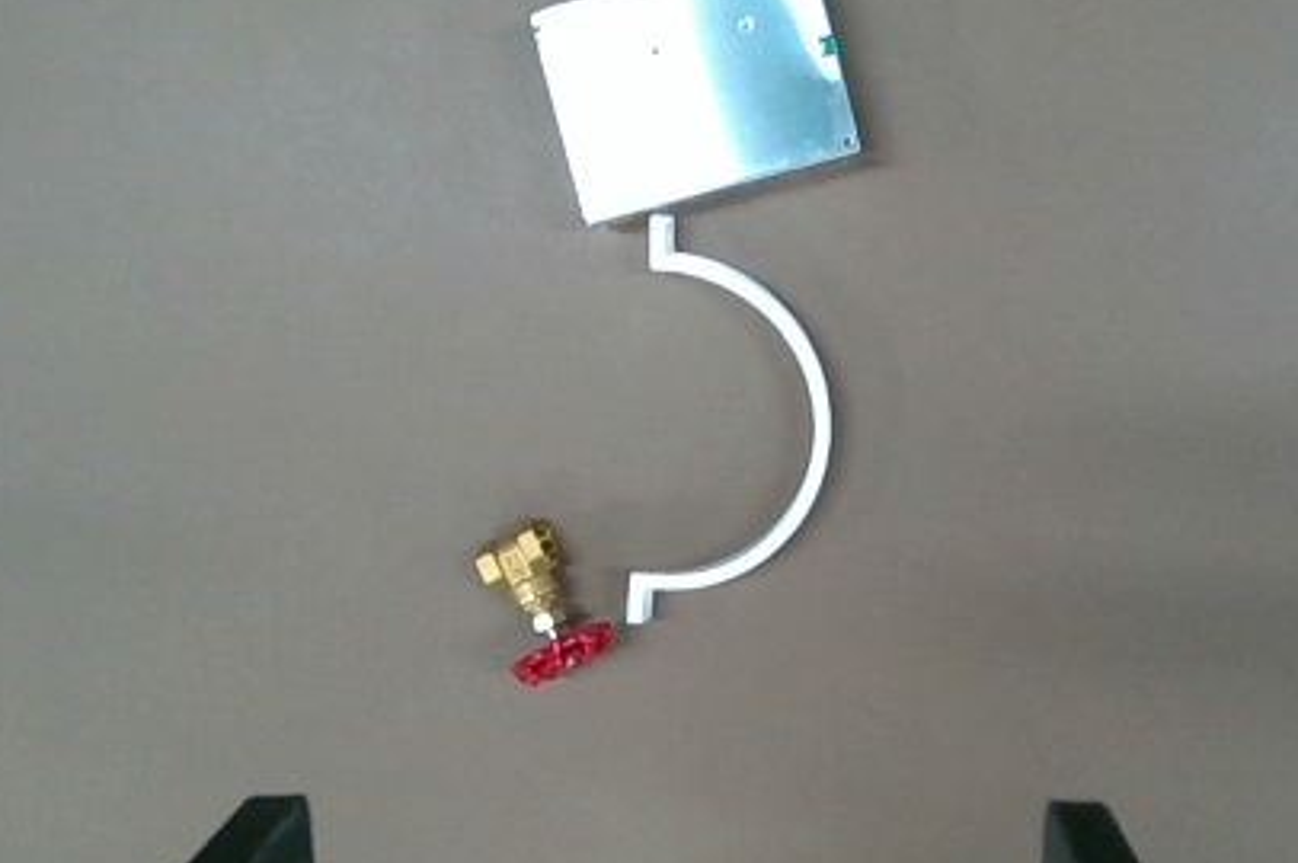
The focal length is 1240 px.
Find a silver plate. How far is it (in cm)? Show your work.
Location: (692, 81)
Endpoints: (556, 121), (836, 42)
Apparent size = sqrt((836 - 556)^2 + (121 - 42)^2) = 291 px
True size: about 13.1 cm
Distance from the camera = focal length * true size / apparent size = 1240 * 13.1 / 291 = 55.8 cm
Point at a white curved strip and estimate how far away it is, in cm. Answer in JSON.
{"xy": [669, 260], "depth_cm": 58.4}
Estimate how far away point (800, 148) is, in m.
0.557
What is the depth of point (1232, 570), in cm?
59.9
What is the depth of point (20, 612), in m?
0.653
